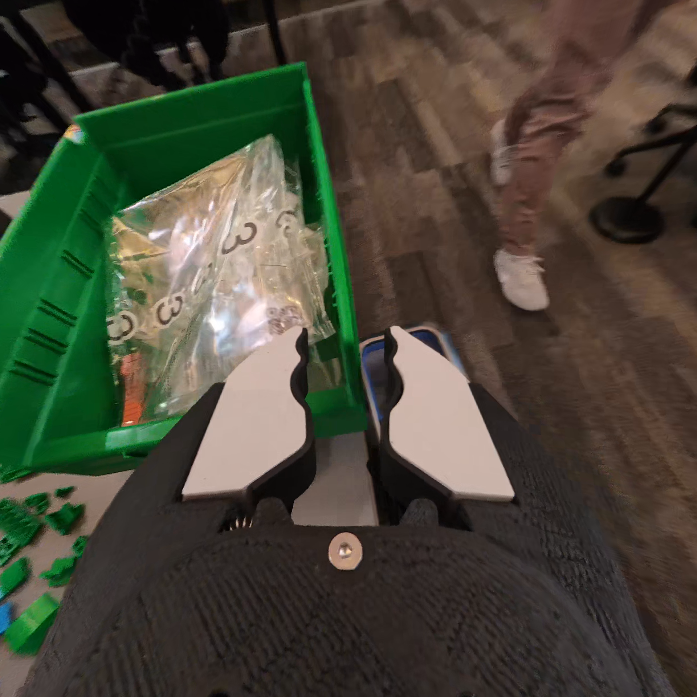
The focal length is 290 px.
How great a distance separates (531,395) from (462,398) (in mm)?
990

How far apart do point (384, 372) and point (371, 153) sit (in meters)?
1.732

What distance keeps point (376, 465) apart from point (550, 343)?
1.005 meters

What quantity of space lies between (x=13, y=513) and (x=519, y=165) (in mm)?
1294

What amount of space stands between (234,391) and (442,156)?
71.22 inches

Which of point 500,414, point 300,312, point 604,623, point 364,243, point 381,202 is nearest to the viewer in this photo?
point 604,623

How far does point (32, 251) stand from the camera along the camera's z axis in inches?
7.67

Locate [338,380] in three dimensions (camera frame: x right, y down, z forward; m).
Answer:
(-0.006, 0.019, 0.173)

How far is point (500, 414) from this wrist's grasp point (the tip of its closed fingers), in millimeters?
81

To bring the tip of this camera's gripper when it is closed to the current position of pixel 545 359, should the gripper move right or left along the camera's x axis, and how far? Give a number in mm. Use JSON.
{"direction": "right", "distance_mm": 645}

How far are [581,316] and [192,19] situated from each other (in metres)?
2.090

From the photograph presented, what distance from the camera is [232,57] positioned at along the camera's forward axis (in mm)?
2420

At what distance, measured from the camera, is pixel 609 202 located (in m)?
1.176

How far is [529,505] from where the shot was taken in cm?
6.0

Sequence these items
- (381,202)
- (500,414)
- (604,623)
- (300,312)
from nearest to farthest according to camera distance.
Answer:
(604,623) → (500,414) → (300,312) → (381,202)

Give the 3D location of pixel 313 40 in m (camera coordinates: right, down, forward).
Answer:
(-0.290, -2.521, 2.396)

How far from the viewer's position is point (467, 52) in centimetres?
197.3

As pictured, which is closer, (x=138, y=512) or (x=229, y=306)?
(x=138, y=512)

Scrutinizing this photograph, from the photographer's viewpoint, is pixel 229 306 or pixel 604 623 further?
pixel 229 306

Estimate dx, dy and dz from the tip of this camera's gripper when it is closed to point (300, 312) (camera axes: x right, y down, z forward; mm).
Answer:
(-28, -13, 26)

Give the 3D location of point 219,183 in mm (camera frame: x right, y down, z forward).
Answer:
(-103, -132, 234)

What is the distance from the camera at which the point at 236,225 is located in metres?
0.200

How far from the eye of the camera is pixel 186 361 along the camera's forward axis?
183mm

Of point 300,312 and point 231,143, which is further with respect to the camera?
point 231,143

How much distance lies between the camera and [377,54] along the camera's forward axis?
2129mm

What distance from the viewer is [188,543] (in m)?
0.054

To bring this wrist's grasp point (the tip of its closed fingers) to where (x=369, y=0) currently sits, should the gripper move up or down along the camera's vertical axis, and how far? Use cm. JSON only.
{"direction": "up", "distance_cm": 312.9}
